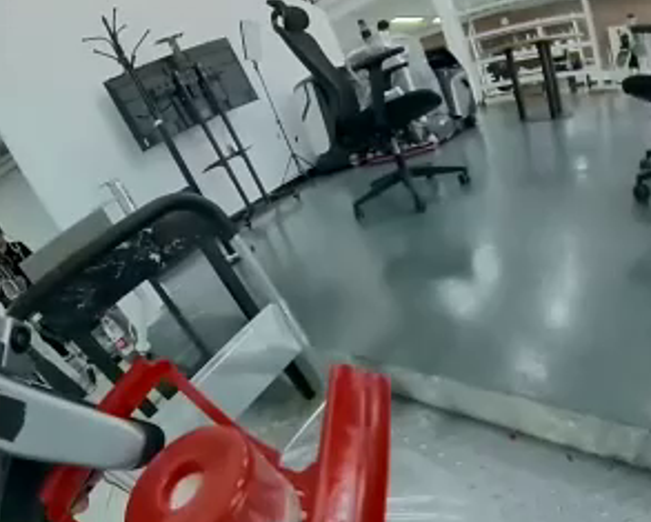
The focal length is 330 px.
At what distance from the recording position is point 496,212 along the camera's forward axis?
52.95 inches

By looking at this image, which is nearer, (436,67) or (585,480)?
(585,480)

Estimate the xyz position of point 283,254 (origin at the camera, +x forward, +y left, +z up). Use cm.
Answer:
(188.0, 23.2, 4.0)

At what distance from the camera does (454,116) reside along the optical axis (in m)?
3.293

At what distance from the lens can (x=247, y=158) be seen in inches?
121.35

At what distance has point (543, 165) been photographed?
1.682m

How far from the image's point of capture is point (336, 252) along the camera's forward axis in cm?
159.8

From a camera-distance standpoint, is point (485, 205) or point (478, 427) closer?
point (478, 427)

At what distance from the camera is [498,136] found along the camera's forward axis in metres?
2.662

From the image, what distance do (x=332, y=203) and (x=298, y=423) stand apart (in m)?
1.713

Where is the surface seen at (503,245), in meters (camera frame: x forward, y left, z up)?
(1.084, -0.601, 0.076)

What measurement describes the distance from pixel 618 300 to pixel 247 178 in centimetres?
312.7

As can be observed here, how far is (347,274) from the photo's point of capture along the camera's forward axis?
1.331 m

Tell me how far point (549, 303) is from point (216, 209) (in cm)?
81.4

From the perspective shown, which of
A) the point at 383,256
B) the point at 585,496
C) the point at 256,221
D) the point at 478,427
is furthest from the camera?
the point at 256,221

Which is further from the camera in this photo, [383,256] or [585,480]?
[383,256]

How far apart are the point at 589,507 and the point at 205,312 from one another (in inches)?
59.49

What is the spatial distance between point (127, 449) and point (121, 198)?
130.5 centimetres

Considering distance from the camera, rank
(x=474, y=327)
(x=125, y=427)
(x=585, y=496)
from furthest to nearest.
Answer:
1. (x=474, y=327)
2. (x=585, y=496)
3. (x=125, y=427)

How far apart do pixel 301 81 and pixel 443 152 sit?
5.780ft

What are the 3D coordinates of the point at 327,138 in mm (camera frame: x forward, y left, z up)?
(3667, -18, 1309)

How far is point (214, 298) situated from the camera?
1600mm

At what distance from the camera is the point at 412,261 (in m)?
1.226
